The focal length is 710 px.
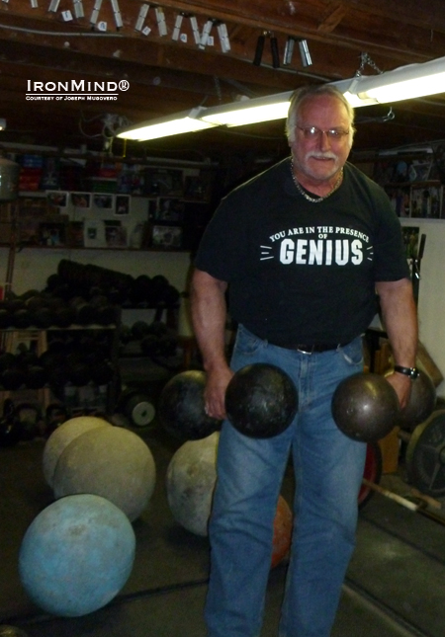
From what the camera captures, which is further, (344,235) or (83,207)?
(83,207)

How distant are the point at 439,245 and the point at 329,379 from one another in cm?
310

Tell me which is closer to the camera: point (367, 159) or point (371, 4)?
point (371, 4)

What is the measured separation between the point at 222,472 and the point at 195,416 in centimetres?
22

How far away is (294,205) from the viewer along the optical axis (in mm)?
1838

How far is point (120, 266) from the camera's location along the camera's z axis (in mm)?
7605

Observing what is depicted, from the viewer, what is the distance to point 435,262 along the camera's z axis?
4.75m

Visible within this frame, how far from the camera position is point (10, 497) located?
12.6ft

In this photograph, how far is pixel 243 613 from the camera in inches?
73.0

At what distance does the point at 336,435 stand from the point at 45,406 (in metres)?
3.80

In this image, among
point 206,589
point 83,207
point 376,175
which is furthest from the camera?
point 83,207

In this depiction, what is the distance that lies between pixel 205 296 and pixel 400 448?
316 cm

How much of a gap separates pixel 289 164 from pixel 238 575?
1.09m

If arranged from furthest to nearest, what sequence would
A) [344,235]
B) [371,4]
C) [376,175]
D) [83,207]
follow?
1. [83,207]
2. [376,175]
3. [371,4]
4. [344,235]

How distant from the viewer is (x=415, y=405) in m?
2.10

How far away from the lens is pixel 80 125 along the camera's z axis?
4957 mm

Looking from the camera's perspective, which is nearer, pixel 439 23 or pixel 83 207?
pixel 439 23

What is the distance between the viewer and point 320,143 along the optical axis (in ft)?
5.82

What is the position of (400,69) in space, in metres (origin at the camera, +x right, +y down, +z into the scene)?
(0.60, -0.83, 2.37)

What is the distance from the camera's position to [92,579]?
249cm

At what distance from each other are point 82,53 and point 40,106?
4.47ft

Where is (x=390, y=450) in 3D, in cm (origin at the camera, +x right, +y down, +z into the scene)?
(105, 83, 442)

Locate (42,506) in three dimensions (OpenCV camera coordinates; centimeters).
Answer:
(-95, 99, 374)
